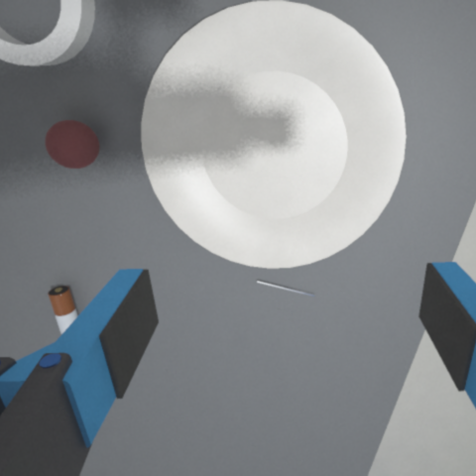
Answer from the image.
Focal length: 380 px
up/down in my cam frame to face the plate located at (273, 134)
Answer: Up.
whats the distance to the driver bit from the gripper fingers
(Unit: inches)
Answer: 11.4 inches.
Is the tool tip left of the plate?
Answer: No.
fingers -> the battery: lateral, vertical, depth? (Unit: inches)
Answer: Left 9.6 inches, down 6.5 inches, forward 8.9 inches.
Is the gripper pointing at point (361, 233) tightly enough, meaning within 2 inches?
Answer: No.
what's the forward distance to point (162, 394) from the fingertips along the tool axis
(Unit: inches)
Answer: 9.7 inches.
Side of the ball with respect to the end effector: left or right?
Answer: Left.
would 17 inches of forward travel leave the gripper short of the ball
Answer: No.
